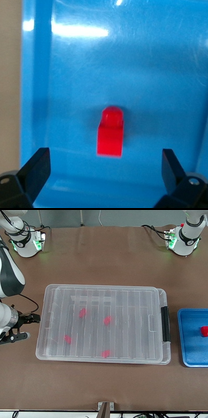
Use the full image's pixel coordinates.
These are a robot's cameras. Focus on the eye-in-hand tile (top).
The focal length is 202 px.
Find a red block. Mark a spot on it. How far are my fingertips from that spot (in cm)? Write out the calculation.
Where the fingertips would meet: pixel (105, 161), depth ≈ 16.4 cm
Red block: pixel (111, 131), depth ≈ 23.8 cm
Ahead = object depth - fingertip depth = 23.8 - 16.4 = 7.4 cm
Right of the fingertips ≈ 0.2 cm
Down from the fingertips ≈ -0.8 cm
Straight-line distance = √(ahead² + right² + down²) = √(7.4² + 0.2² + (-0.8)²) = 7.4 cm
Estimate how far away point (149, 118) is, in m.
0.27
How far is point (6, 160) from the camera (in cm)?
29.1
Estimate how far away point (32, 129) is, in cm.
25.1
